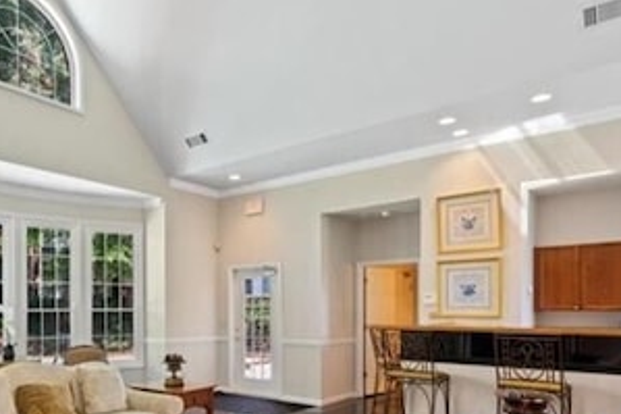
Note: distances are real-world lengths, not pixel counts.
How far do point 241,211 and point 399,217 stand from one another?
91.1 inches

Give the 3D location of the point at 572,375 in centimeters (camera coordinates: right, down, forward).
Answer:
(199, 135, 451)

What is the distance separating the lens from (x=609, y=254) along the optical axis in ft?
20.8

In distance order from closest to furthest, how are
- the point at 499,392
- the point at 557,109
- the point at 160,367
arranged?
the point at 499,392
the point at 557,109
the point at 160,367

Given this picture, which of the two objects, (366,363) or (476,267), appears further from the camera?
(366,363)

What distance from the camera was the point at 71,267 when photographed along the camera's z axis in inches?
265

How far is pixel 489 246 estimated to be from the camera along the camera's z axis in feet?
21.1

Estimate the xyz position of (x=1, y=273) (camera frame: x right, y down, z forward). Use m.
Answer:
(-3.77, 0.78, 5.92)

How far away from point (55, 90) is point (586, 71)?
17.7 feet

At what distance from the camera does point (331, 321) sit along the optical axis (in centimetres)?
759

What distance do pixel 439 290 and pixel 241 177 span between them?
3.15 metres

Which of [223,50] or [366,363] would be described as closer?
[223,50]

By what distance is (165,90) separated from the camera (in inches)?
262

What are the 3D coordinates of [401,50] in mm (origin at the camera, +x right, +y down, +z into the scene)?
(754, -1369, 5427)

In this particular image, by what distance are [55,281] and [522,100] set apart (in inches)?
222

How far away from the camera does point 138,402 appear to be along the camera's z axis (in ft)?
13.3

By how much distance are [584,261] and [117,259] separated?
574 centimetres

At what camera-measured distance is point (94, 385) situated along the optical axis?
12.6 feet

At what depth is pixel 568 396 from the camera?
443 cm

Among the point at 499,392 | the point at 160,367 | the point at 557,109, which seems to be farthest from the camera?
the point at 160,367

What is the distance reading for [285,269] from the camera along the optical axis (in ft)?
25.7

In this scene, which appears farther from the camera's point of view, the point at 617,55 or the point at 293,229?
the point at 293,229

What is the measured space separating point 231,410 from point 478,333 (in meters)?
3.29
